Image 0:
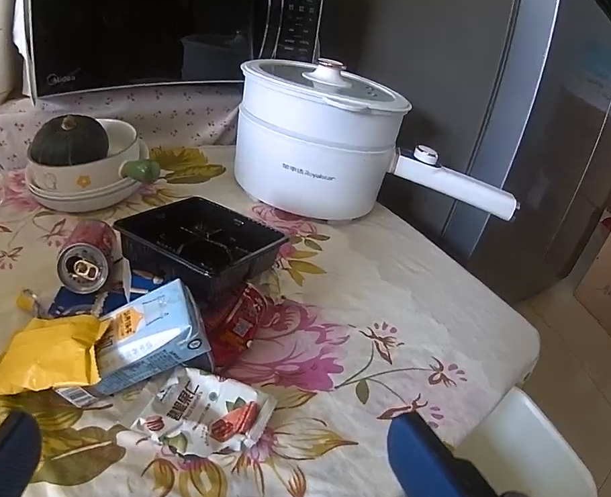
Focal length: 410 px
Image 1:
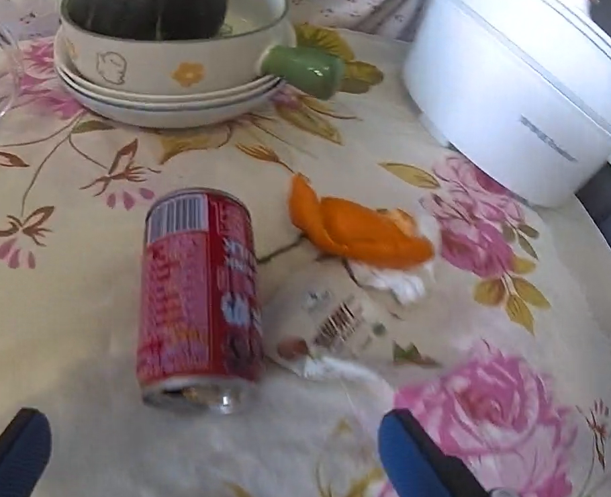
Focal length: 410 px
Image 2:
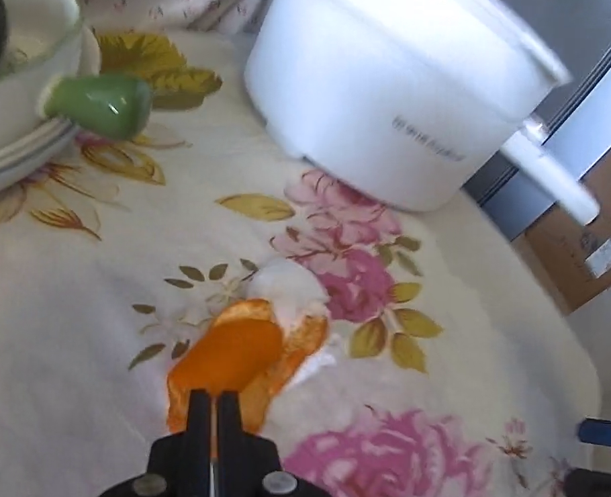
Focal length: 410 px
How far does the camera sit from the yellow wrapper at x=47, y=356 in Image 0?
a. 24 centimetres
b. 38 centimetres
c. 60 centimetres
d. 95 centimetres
a.
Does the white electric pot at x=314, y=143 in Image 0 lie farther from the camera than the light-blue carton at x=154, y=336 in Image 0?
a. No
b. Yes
b.
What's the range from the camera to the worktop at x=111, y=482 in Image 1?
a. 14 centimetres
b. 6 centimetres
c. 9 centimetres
a.
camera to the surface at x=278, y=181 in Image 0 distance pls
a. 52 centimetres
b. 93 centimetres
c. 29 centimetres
a.
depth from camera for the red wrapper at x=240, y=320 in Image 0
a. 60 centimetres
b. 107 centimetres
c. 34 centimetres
c.
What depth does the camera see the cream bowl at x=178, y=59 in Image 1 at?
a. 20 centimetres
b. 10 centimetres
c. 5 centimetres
a.
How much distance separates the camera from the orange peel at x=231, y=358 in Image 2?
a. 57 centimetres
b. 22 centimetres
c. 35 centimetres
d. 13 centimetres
d.
